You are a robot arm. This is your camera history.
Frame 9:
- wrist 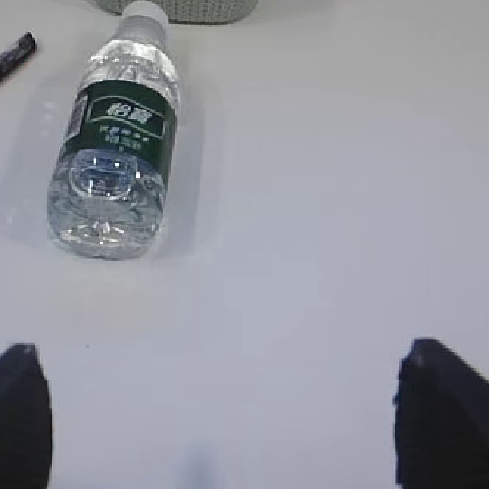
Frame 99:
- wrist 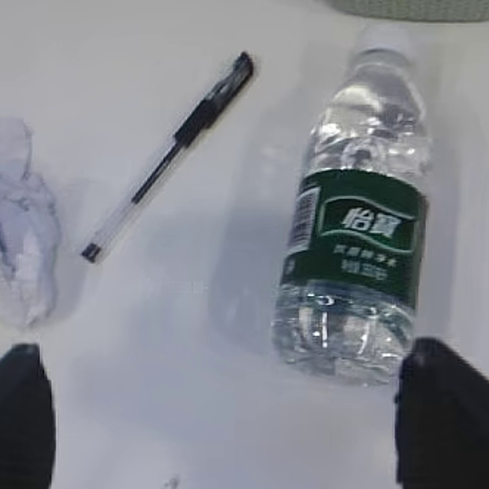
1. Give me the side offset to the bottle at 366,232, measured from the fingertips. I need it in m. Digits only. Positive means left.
-0.065
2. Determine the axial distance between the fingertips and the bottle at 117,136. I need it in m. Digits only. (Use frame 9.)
0.257
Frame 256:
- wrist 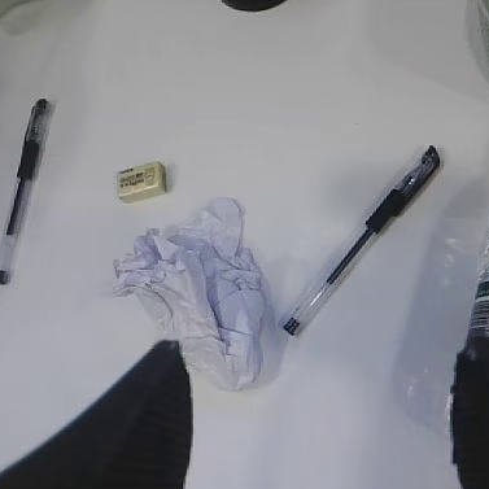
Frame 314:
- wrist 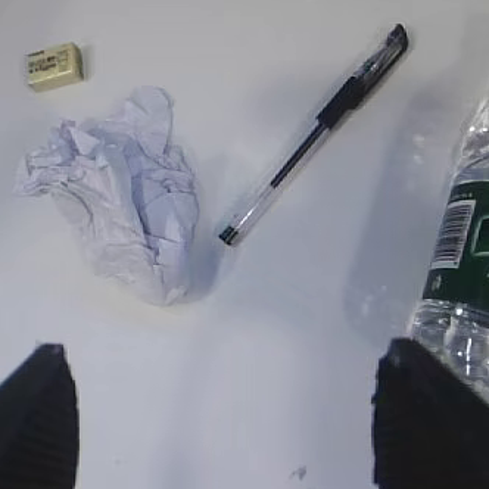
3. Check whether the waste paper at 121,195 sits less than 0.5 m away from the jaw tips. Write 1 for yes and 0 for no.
1
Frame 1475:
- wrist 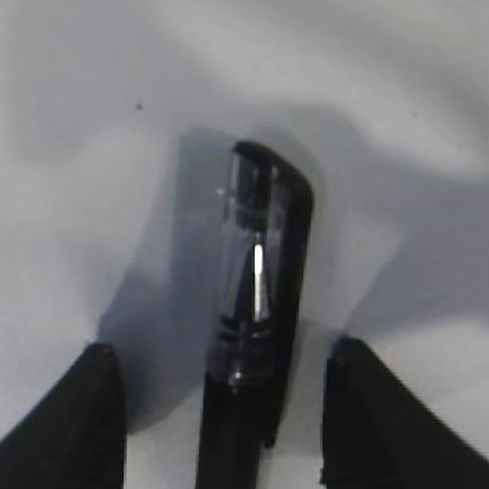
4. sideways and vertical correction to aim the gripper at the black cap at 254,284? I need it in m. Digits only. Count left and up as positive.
(-0.005, 0.018)
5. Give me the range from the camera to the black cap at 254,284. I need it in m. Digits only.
0.109
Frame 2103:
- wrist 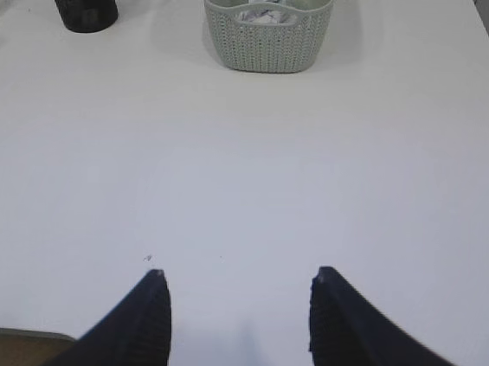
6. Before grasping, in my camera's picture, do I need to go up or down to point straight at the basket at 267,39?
up
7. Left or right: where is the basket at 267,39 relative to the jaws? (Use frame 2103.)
right
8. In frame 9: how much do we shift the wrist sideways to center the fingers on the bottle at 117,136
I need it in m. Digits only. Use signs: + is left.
0.048
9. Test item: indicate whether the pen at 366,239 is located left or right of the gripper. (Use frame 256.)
right
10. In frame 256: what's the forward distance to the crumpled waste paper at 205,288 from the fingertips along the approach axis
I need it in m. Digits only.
0.217
